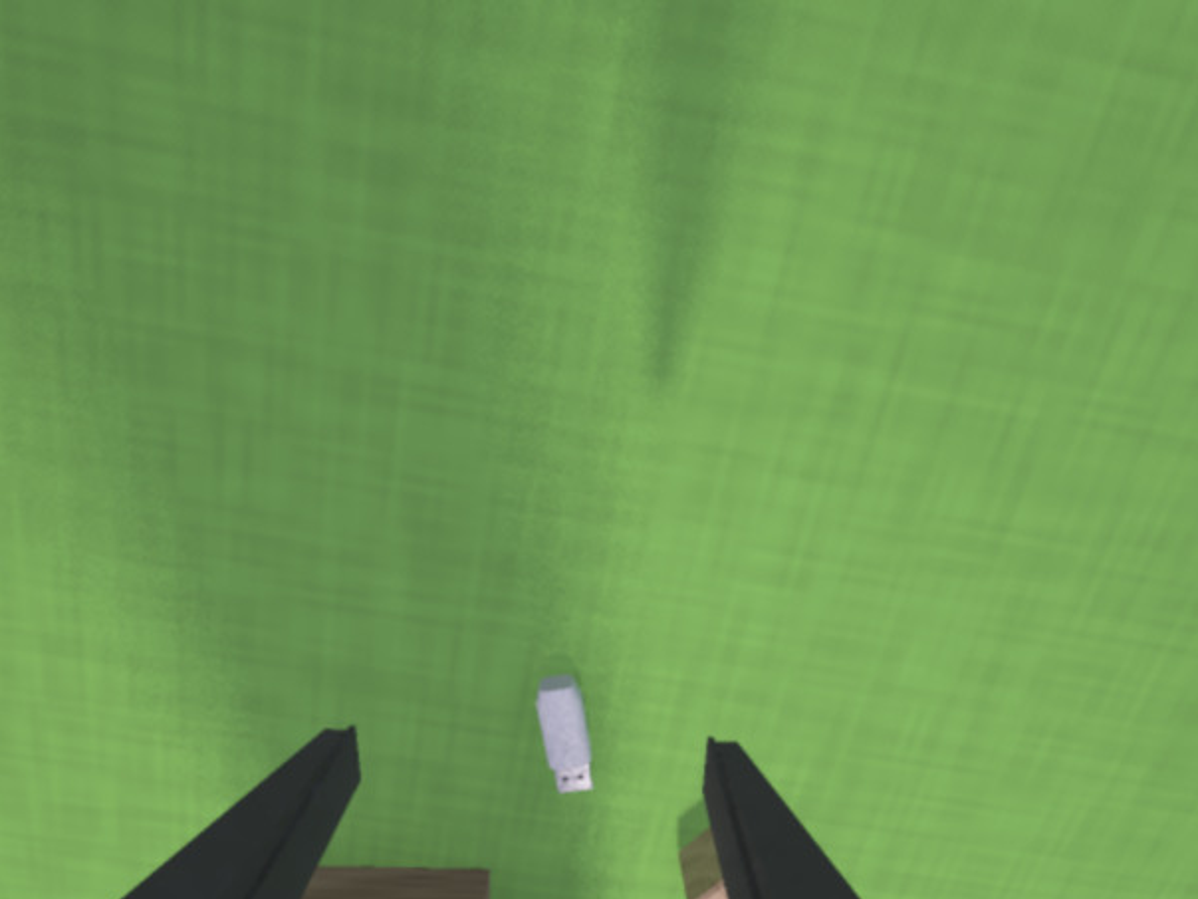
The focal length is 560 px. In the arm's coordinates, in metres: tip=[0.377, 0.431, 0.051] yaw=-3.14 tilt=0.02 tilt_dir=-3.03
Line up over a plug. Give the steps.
Plug: pixel (566, 733)
Where the gripper would land: (549, 587)
Offset right in the image: about 0.006 m
Offset up in the image: about -0.047 m
Image right, in the arm's axes = (cos(yaw), sin(yaw)) = (cos(-3.14), sin(-3.14)) = (-1.000, -0.002)
Image up, in the arm's axes = (-sin(yaw), cos(yaw)) = (0.002, -1.000)
Move = offset right * image right + offset up * image up = 0.006 * (-1.000, -0.002) + (-0.047) * (0.002, -1.000) = (-0.006, 0.047) m
Target = tip + move = (0.377, 0.431) + (-0.006, 0.047) = (0.371, 0.478) m
Distance to move = sqrt((-0.006)^2 + 0.047^2) = 0.047 m
Lined up before the move (within 0.02 m)? 0.047 >= 0.02, so no
